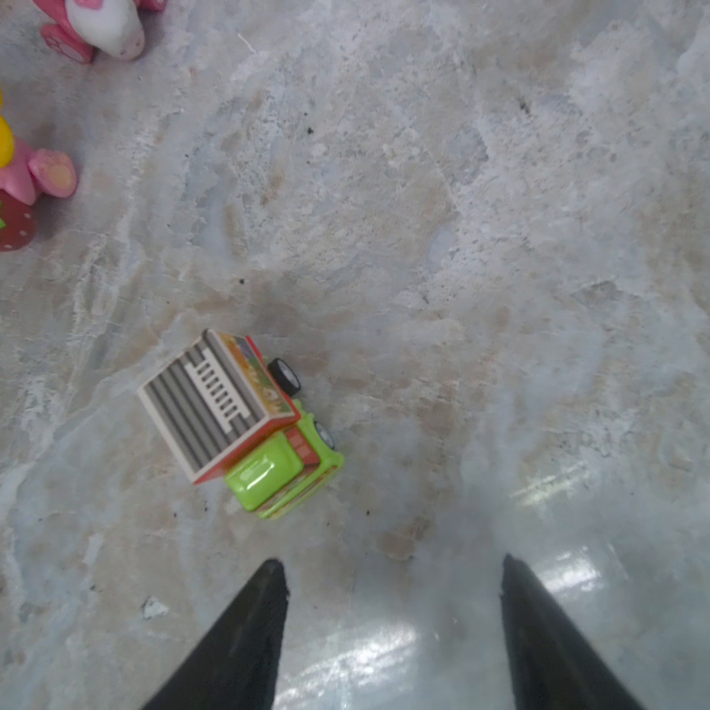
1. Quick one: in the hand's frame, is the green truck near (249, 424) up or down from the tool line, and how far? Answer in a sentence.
It's 0.024 metres up in the gripper's frame.
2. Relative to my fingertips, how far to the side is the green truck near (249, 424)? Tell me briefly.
Should be 0.037 metres to the left.
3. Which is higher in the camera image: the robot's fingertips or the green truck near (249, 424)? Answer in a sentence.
The green truck near (249, 424) is higher in the camera image.
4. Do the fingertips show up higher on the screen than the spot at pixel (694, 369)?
No.
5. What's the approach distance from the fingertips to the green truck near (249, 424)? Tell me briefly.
0.026 metres along the approach axis.
